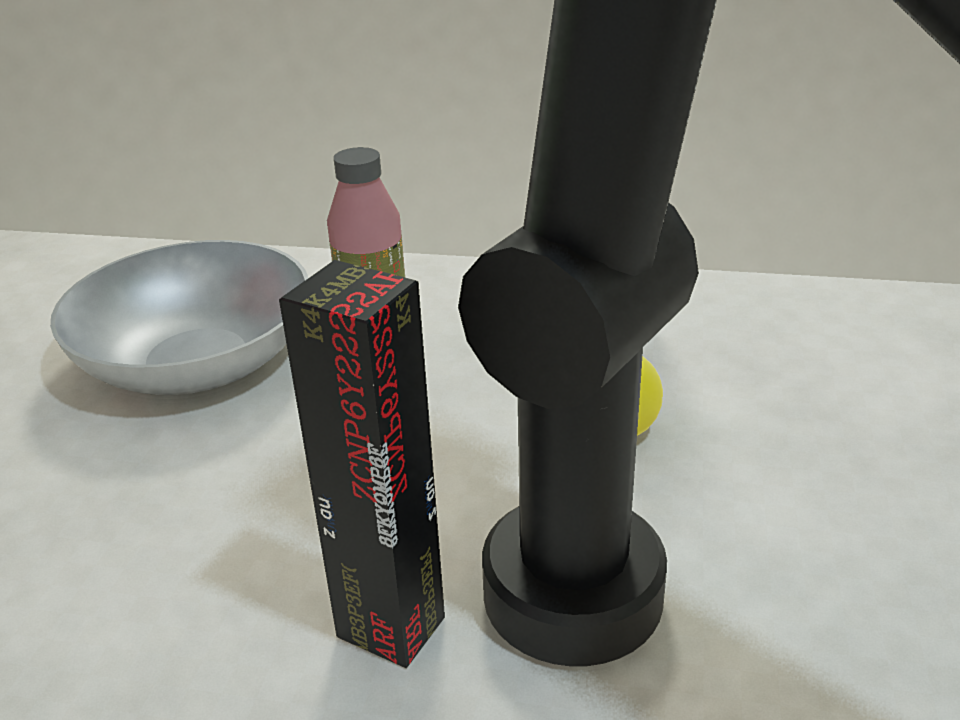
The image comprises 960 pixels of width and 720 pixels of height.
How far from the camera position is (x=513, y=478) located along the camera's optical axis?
58.6cm

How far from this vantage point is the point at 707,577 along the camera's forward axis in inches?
20.26

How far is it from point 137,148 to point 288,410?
2.31 m

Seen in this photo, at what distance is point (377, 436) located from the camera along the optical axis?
394mm

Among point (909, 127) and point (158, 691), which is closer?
point (158, 691)

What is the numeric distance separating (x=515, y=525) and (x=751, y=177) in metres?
2.09

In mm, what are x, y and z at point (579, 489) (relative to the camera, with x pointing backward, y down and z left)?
(-429, 57, -43)

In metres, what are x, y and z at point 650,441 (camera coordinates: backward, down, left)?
(-0.610, 0.051, -0.106)

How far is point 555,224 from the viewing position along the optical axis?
361 millimetres

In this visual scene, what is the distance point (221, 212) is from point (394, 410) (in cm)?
207.0

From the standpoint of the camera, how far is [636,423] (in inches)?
17.07

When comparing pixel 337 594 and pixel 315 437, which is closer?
pixel 315 437

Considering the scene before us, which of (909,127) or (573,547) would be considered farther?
(909,127)

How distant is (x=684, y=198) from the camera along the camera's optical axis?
2.33 m

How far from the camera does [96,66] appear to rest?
3.38 meters

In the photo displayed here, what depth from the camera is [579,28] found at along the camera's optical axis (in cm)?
31.8

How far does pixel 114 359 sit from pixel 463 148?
2037 millimetres

